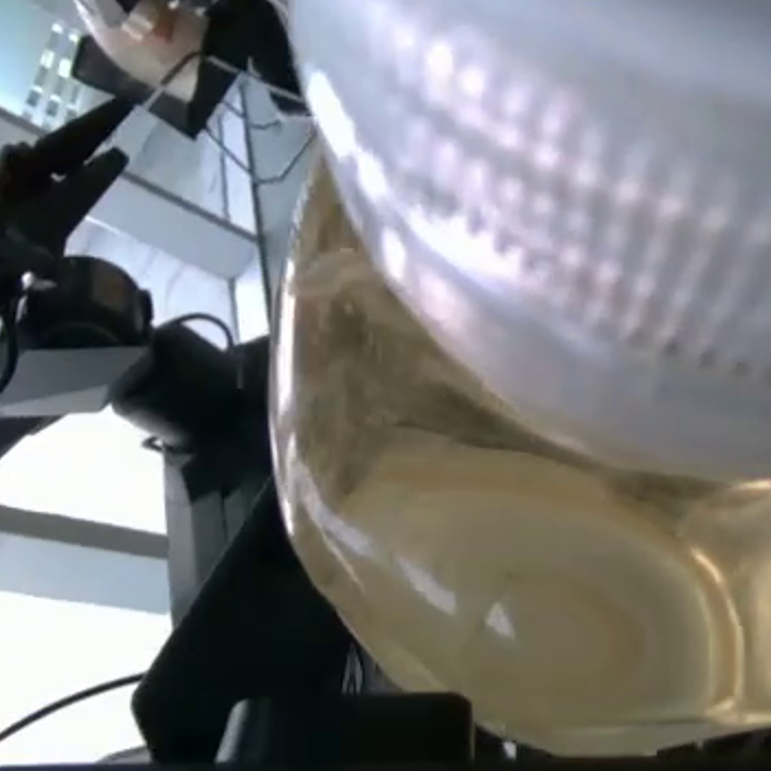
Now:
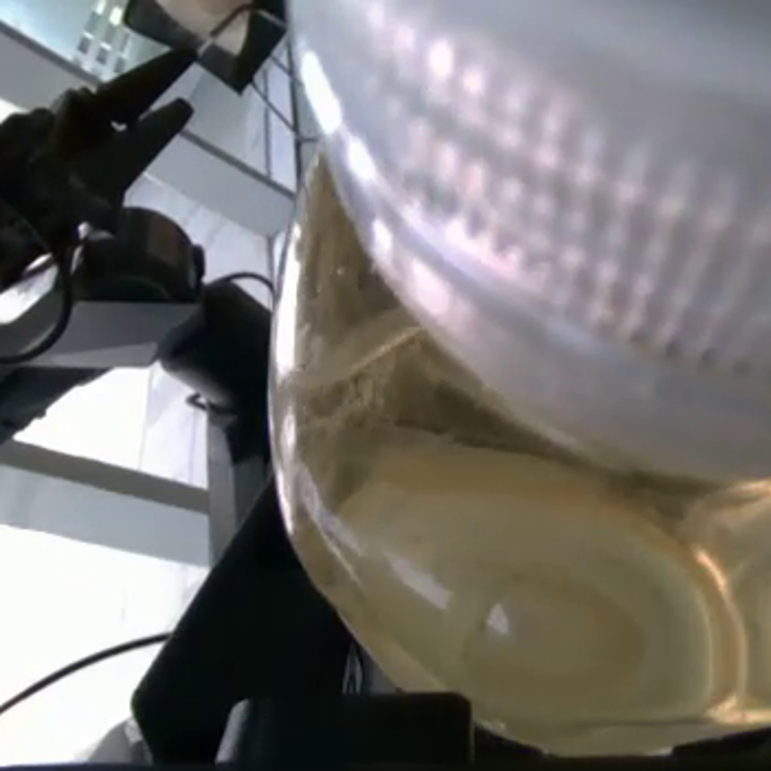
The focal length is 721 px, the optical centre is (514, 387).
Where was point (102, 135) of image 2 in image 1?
[41, 186]
